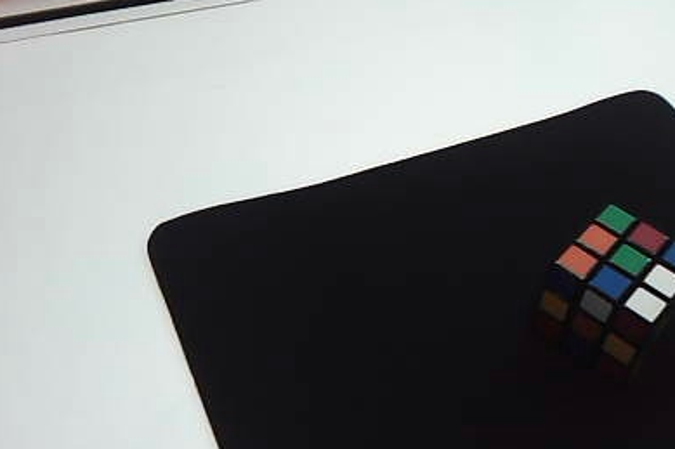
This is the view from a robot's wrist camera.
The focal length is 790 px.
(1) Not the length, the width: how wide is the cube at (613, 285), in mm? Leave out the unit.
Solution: 57
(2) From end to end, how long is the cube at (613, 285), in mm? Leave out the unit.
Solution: 82
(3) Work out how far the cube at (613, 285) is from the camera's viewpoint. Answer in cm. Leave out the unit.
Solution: 38.0
